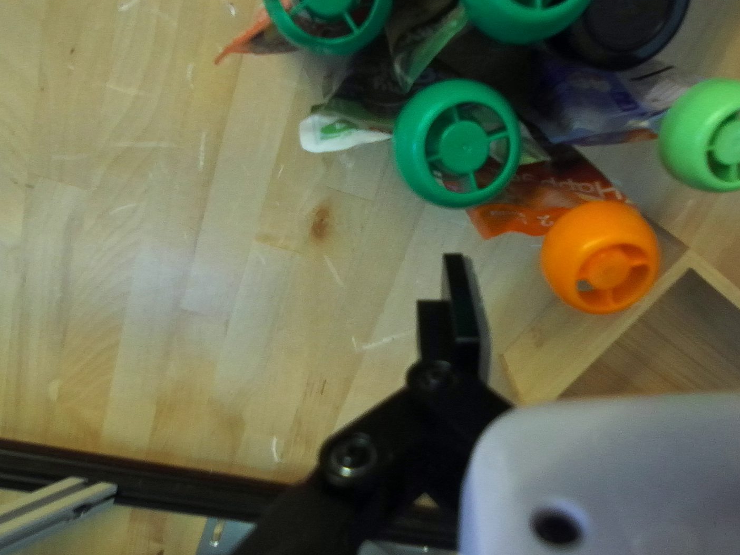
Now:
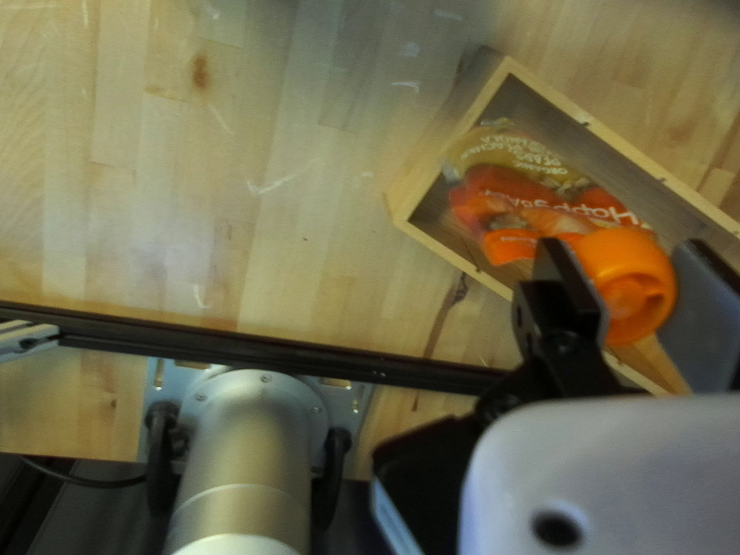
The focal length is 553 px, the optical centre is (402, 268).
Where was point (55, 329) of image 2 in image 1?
[112, 489]
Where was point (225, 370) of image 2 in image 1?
hidden
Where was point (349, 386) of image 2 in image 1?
[425, 548]
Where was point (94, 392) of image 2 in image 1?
[141, 542]
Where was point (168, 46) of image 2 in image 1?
[290, 194]
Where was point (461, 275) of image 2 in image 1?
hidden
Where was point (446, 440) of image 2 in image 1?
on the gripper
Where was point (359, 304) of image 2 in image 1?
hidden
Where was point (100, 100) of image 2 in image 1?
[202, 246]
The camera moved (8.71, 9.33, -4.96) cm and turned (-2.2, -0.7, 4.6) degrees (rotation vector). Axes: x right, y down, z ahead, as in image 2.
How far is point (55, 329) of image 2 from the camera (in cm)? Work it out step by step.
In image 1: (112, 489)
Lens distortion: small
Without the rotation = (112, 489) rotated by (2.2, 0.7, -4.6) degrees = (142, 485)
Parallax in y = 485 − 329 = 156 px
Pixels from centre = 485 − 268 = 217 px
Depth = (focal length × move down − pixels from centre × move ahead) / parallax = (553 × 9.33 − 217 × (-4.96)) / 156 = (5159.49 − (-1076.32)) / 156 = 6235.81 / 156 = 40.0 cm
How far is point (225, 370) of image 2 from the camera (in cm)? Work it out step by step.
In image 1: hidden, so can't triangulate
Depth ≈ 45.5 cm
